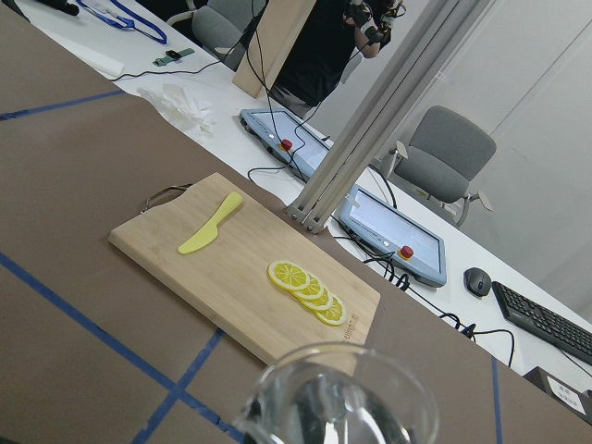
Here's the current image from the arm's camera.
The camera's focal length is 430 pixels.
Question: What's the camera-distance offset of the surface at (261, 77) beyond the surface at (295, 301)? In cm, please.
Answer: It's 74 centimetres deeper.

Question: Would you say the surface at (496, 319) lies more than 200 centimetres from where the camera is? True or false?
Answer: False

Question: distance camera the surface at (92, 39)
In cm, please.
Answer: Depth: 107 centimetres.

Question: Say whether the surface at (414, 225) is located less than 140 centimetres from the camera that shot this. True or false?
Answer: True

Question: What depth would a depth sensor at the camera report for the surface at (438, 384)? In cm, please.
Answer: 61 centimetres from the camera.

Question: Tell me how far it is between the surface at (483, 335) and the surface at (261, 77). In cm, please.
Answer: Looks like 93 centimetres.

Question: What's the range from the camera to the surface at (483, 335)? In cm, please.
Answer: It's roughly 97 centimetres from the lens.

